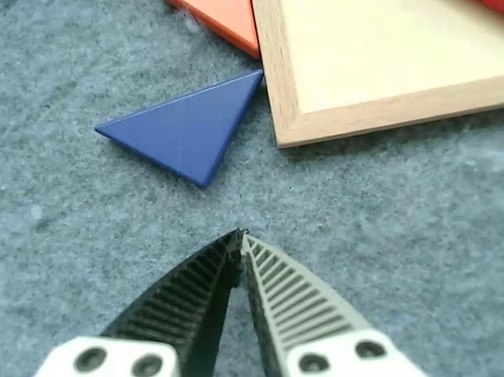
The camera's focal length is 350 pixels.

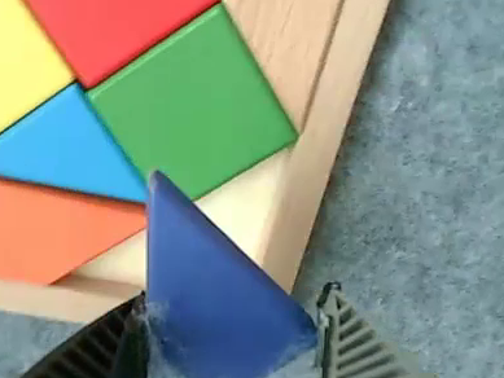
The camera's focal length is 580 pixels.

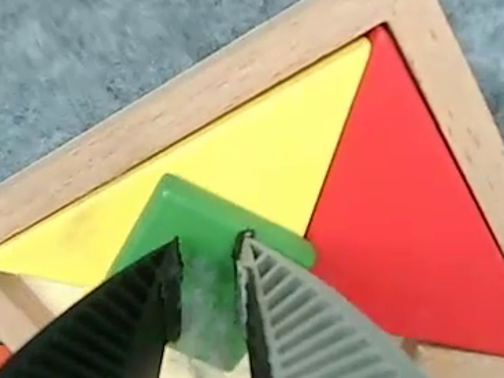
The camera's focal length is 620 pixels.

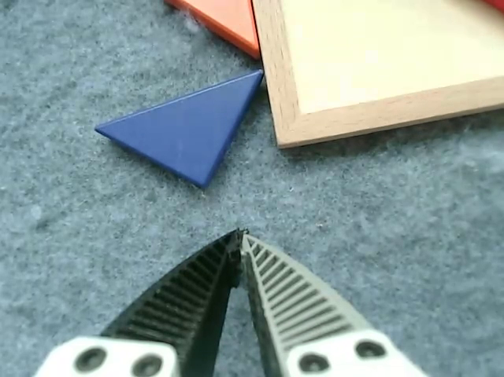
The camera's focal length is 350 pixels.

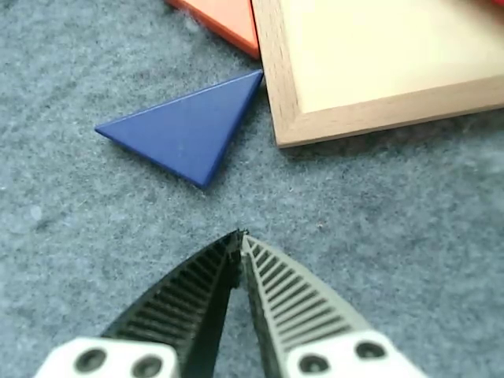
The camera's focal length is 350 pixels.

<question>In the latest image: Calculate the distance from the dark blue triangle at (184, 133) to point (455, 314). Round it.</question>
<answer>0.12 m</answer>
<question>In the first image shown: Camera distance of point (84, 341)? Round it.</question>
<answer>0.07 m</answer>
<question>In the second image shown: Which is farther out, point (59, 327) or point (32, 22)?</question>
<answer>point (59, 327)</answer>
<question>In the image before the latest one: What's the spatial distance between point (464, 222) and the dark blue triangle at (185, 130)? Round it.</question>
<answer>0.10 m</answer>
